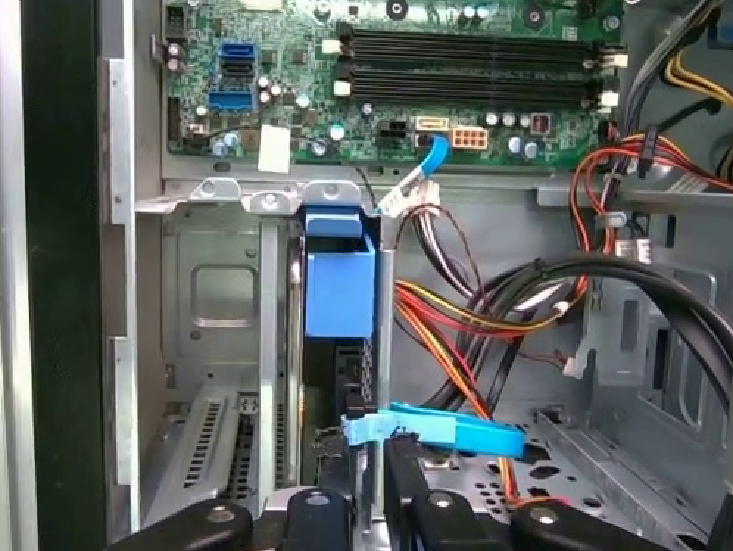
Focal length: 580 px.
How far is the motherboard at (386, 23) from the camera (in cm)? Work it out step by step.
True size ≈ 24.3 cm
Opposite edges: (167, 21), (620, 26)
Size in pixels = √((620 - 167)² + (26 - 21)²) = 453 px
Depth = focal length · true size / size in pixels = 580 · 24.3 / 453 = 31.1 cm
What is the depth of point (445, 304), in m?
0.27
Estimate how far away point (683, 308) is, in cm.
24.2
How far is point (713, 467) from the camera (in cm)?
24.5
